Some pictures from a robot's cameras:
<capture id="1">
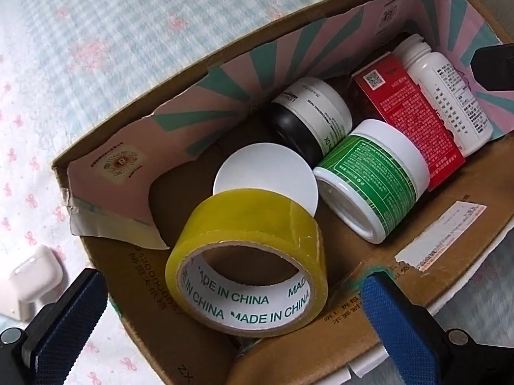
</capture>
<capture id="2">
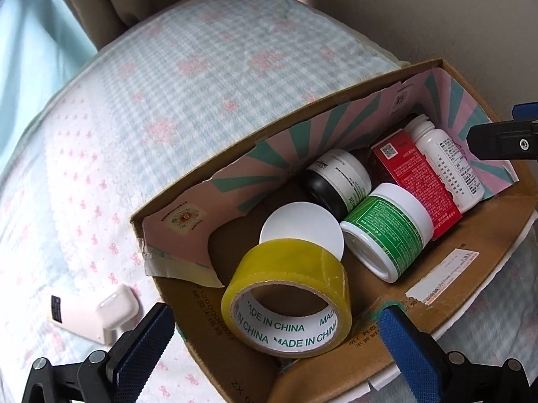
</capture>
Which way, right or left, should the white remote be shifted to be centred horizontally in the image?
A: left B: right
B
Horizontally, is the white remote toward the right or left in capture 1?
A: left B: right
A
